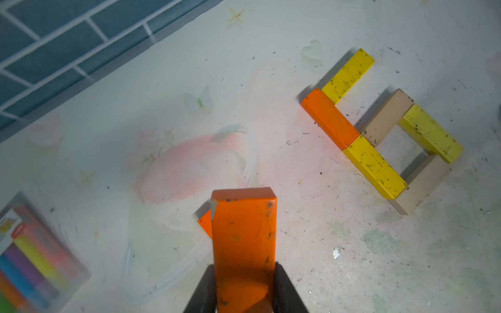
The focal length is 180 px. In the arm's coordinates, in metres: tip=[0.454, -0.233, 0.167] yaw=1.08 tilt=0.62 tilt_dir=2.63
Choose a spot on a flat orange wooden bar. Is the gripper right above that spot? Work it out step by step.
Flat orange wooden bar: at (244, 230)
Where the gripper would land: (245, 265)
Gap right in the picture: about -0.001 m
Gap up in the picture: about 0.021 m
Picture right, in the arm's axes = (cos(yaw), sin(yaw)) = (cos(1.08), sin(1.08)) = (0.471, 0.882)
Picture up, in the arm's axes = (-sin(yaw), cos(yaw)) = (-0.882, 0.471)
Move = gap right * picture right + gap up * picture up = -0.001 * (0.471, 0.882) + 0.021 * (-0.882, 0.471) = (-0.019, 0.009) m
New position = tip + move = (0.454, -0.233) + (-0.019, 0.009) = (0.435, -0.224) m
Distance to move = sqrt((-0.019)^2 + 0.009^2) = 0.021 m
Lined up (within 0.02 m)? 0.021 >= 0.02, so no
